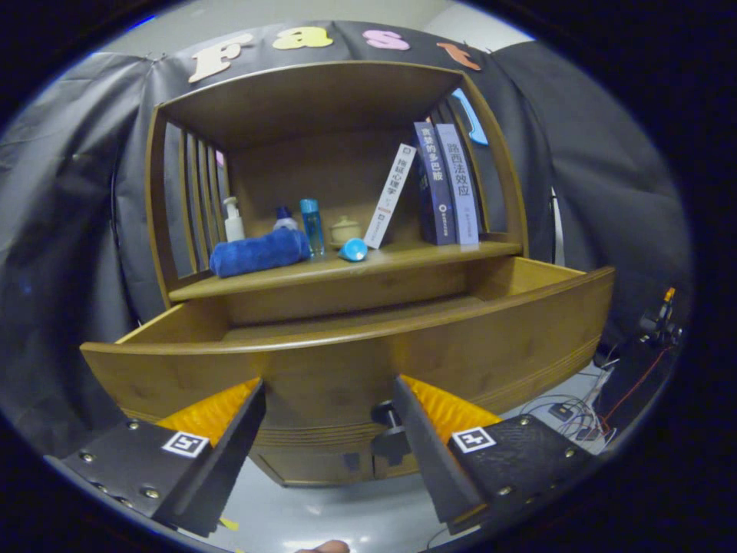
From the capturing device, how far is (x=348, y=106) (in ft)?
1.416

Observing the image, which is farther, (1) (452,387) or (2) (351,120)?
(2) (351,120)

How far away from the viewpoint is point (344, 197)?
0.612 meters

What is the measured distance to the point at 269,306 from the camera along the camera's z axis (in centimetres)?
42.1

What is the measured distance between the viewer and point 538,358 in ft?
0.549

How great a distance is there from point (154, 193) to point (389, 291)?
0.433 meters

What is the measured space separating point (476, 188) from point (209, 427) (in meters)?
0.504

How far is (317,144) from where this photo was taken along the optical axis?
0.570 metres

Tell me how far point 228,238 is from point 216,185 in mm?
150

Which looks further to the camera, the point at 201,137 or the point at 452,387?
the point at 201,137

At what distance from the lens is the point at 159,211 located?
25.8cm

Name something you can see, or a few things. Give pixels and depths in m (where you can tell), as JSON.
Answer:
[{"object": "bench", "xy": [417, 258], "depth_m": 0.319}, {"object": "knob", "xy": [386, 415]}, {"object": "drawer", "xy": [355, 361], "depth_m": 0.141}]

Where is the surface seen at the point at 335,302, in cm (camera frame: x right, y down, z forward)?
(-5.8, 5.2, 43.9)

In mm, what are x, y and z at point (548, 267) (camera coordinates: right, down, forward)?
(235, -16, 264)

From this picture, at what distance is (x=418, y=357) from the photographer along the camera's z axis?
5.80 inches

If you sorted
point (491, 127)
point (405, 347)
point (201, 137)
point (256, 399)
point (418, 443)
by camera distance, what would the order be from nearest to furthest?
point (418, 443)
point (256, 399)
point (405, 347)
point (491, 127)
point (201, 137)

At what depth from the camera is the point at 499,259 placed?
37.2cm

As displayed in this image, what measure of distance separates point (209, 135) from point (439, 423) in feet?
2.165
